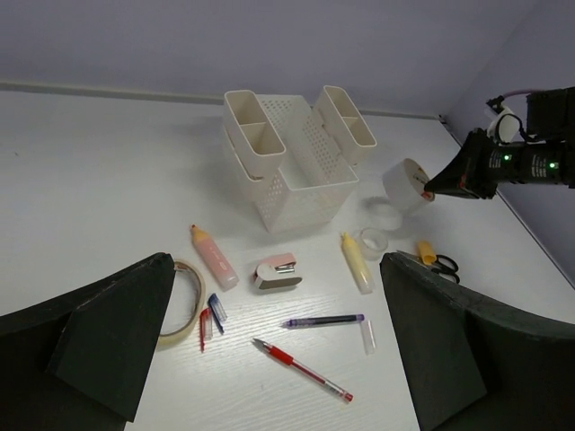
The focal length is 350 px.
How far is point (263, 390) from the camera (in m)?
0.39
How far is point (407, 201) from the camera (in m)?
0.58
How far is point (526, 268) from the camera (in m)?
0.68
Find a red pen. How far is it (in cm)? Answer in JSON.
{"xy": [272, 350], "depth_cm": 41.2}
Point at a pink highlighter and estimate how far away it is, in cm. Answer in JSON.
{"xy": [212, 256], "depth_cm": 45.5}
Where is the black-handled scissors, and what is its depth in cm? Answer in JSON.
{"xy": [446, 267], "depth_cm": 60.0}
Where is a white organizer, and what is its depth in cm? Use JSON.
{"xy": [314, 163], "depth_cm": 59.0}
